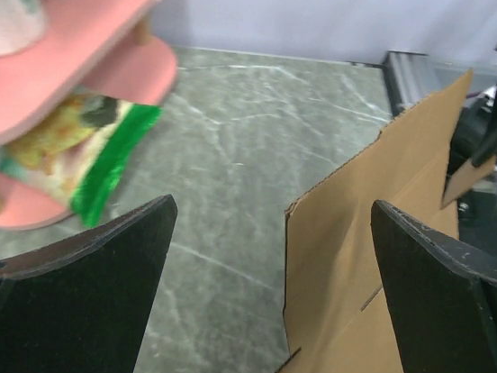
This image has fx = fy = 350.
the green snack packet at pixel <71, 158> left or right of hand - left
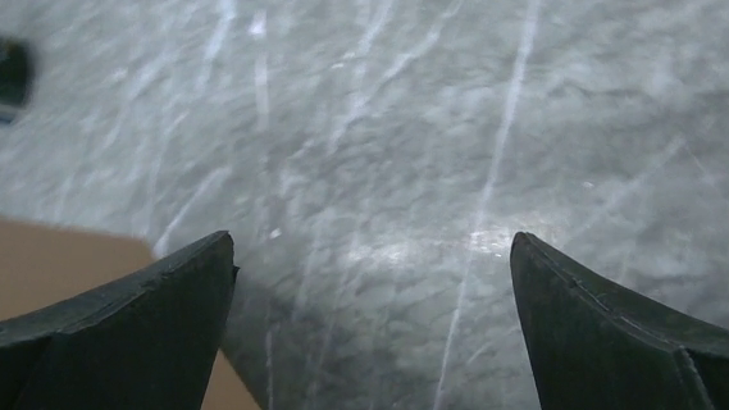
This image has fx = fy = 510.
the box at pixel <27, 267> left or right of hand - left
